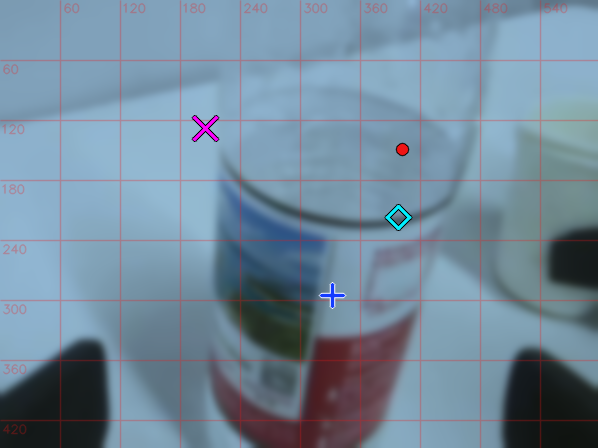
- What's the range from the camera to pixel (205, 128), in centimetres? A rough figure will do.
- 41 centimeters
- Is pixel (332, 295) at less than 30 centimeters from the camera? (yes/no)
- Yes
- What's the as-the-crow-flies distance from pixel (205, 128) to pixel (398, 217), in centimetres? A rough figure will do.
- 30 centimeters
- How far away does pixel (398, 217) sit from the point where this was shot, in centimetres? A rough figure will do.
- 13 centimeters
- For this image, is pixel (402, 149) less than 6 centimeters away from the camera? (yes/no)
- No
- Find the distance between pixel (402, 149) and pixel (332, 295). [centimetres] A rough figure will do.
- 4 centimeters
